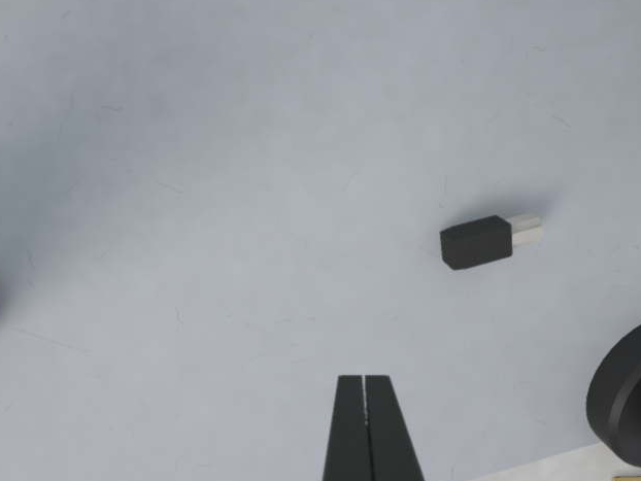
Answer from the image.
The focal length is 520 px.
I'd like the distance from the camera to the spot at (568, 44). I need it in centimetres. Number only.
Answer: 20.6
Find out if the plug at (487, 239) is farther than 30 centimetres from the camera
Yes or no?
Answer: No.
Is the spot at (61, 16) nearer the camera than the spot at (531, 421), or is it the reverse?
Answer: spot at (61, 16)
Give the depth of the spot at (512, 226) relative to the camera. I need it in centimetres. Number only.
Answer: 22.0
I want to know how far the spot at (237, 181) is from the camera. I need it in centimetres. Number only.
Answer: 19.6
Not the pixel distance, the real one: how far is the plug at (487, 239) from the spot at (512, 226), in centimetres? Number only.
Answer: 1.4
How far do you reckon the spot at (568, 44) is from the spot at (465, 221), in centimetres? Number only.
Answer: 8.2
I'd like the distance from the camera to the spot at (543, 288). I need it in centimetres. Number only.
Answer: 24.8
